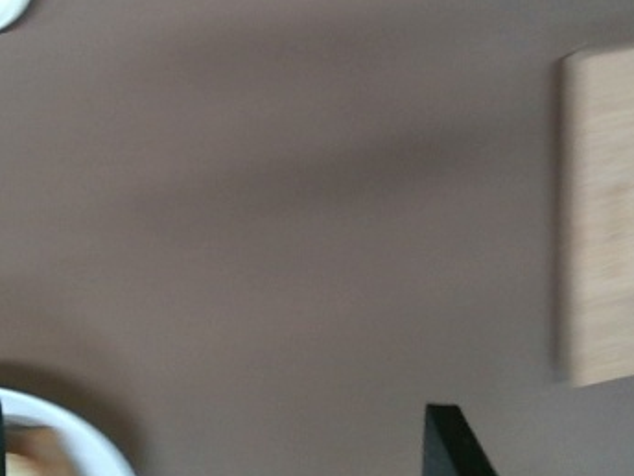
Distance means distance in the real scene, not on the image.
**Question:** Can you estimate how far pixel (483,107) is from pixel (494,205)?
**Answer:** A straight line from pixel (494,205) to pixel (483,107) would be 67 mm long.

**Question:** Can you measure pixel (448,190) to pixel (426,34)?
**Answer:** Measured in 3D, the distance from pixel (448,190) to pixel (426,34) is 103 mm.

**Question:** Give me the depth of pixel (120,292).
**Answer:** Pixel (120,292) is at a depth of 445 mm.

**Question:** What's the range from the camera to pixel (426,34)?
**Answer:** From the lens, pixel (426,34) is about 422 mm away.

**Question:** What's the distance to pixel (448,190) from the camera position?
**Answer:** Seen from the camera, pixel (448,190) lies at a depth of 466 mm.

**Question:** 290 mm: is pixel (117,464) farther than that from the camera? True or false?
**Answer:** true

